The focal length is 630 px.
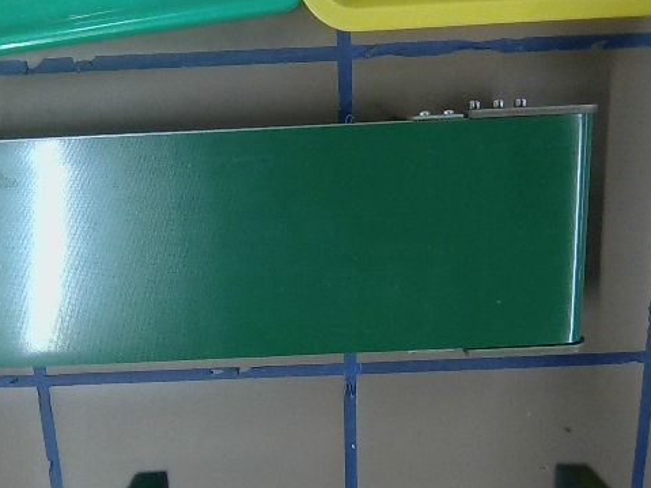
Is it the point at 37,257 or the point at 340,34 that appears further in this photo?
the point at 340,34

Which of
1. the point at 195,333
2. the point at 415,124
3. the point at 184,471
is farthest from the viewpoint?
the point at 184,471

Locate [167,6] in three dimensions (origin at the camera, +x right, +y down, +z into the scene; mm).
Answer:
(-106, -160, 424)

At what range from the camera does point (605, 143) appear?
0.464 metres

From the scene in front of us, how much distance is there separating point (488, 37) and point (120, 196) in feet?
0.891

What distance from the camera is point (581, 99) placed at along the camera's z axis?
45.7cm

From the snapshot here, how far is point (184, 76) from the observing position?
1.460 feet

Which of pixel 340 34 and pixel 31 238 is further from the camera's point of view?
pixel 340 34

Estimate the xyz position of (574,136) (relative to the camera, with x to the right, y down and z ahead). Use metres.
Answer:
(0.153, -0.066, 0.393)

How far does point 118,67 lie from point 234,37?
0.084 meters

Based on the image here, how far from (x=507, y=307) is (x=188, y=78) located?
0.270 m

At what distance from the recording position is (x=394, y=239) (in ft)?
1.333

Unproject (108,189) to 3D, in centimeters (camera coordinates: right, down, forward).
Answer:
(-13.7, -3.4, 39.5)

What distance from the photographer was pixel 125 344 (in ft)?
1.373

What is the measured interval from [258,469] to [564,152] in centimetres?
34.3

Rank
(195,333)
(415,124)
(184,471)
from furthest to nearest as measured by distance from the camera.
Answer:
(184,471), (195,333), (415,124)

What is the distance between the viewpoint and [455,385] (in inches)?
20.02

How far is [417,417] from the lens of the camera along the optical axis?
515 millimetres

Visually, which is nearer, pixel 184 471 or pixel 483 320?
pixel 483 320

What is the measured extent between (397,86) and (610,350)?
0.881 feet

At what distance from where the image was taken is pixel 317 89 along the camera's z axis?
1.475ft

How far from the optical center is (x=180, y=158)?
391 millimetres

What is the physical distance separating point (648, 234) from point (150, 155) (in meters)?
0.367
